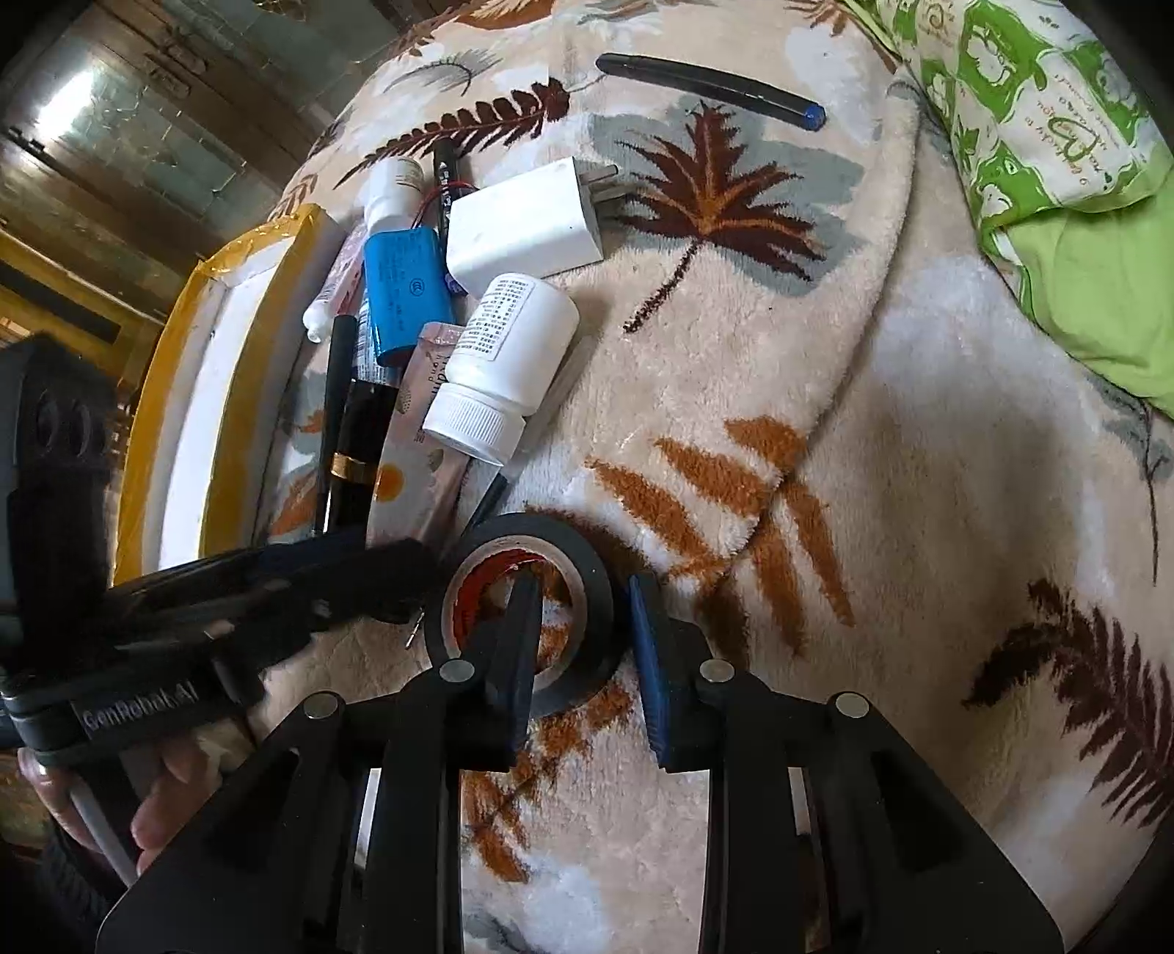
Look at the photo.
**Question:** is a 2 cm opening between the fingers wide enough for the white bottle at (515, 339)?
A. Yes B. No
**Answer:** B

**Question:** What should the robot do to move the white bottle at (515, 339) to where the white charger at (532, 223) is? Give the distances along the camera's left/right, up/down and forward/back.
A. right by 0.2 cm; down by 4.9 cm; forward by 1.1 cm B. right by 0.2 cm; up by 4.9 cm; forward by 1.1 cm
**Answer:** B

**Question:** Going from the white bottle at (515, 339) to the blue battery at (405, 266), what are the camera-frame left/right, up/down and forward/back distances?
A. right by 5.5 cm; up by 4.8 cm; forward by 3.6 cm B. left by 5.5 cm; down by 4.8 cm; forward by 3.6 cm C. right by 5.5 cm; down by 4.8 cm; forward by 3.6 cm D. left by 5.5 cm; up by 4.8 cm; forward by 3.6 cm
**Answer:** D

